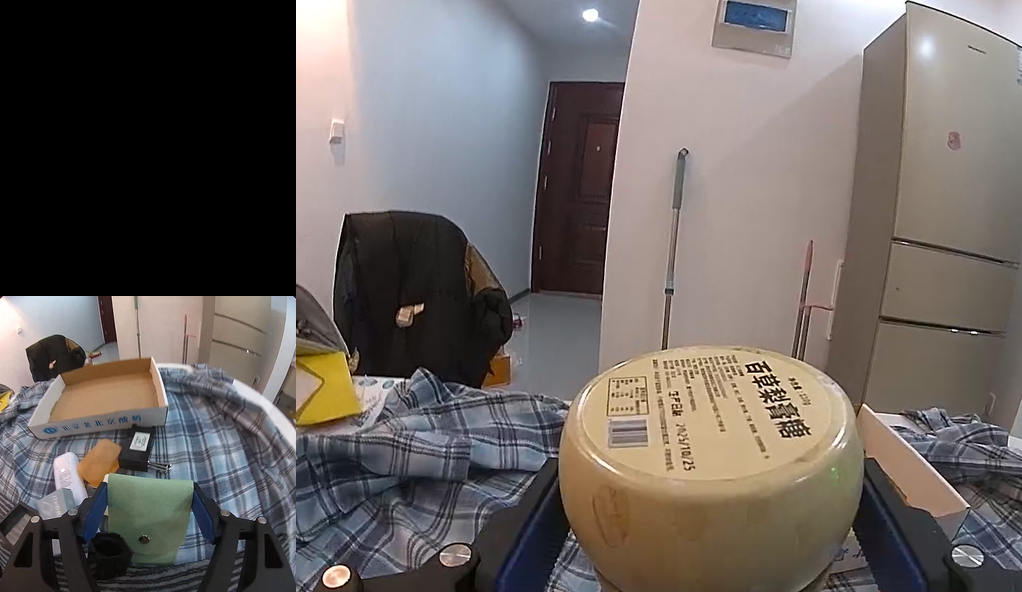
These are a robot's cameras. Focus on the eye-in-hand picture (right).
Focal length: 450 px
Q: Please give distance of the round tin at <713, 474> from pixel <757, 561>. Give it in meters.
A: 0.02
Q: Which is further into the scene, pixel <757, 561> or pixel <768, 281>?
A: pixel <768, 281>
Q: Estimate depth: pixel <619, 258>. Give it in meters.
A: 1.80
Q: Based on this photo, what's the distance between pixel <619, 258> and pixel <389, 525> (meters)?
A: 1.59
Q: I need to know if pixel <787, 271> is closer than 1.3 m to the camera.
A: no
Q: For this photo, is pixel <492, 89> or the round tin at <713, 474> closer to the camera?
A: round tin at <713, 474>
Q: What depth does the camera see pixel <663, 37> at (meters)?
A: 1.64
